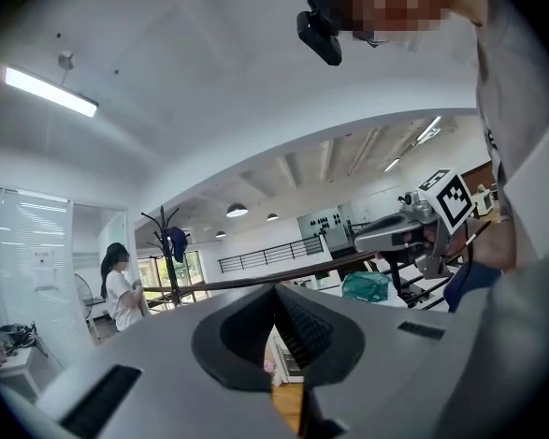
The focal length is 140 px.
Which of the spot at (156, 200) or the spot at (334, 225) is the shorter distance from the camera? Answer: The spot at (156, 200).
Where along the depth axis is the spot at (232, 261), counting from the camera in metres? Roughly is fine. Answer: Around 6.7 m.
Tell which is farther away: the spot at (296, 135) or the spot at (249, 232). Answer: The spot at (249, 232).
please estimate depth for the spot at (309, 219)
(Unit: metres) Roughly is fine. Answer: Around 6.5 m.
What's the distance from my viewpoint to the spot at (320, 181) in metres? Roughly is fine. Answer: Around 5.8 m.
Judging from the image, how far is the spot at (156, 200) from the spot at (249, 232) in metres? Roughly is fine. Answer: Around 5.1 m.
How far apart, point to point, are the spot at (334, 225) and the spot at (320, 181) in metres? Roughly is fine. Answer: Around 2.1 m.
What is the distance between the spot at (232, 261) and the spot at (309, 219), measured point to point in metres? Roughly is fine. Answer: Around 4.3 m.
